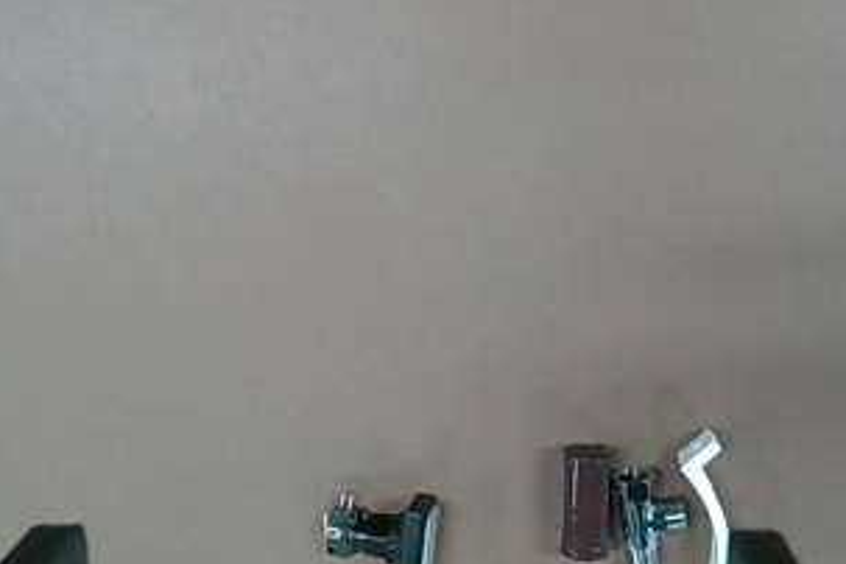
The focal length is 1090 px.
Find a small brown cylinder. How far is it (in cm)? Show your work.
Location: (587, 462)
Edge pixels: (586, 560), (590, 445)
Size in pixels = √((590 − 586)² + (560 − 445)²) = 115 px
Actual size ≈ 6.5 cm
Depth = focal length × actual size / size in pixels = 1090 × 6.5 / 115 = 61.6 cm
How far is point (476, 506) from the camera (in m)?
0.641
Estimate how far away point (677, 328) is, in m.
0.634
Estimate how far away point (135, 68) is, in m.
0.630
